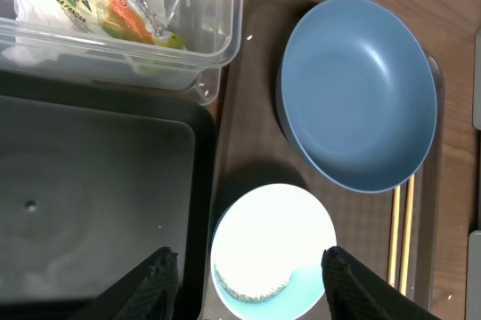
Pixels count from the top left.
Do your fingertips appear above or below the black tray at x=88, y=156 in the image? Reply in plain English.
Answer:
The fingertips appear below the black tray at x=88, y=156 in the image.
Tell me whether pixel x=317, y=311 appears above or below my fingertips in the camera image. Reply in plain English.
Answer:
Pixel x=317, y=311 appears below the fingertips in the camera image.
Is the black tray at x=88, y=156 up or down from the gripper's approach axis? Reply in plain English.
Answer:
Shift down.
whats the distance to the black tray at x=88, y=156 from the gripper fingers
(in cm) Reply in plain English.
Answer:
20.0 centimetres.
